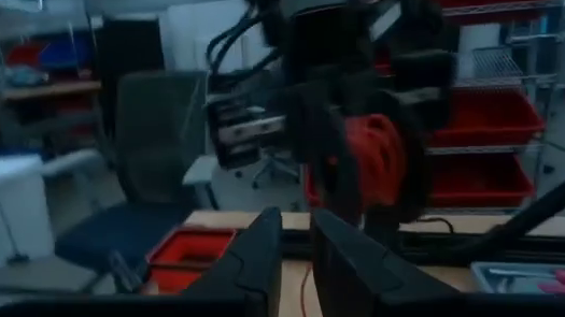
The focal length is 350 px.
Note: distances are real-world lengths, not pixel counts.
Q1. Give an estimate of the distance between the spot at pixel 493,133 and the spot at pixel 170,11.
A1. Roughly 4.41m

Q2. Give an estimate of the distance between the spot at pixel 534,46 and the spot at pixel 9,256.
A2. Roughly 3.45m

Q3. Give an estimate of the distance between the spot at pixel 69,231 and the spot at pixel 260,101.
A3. Roughly 1.34m

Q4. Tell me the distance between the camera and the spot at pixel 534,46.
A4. Roughly 2.13m

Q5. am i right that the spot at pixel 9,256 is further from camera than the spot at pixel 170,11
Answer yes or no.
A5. No

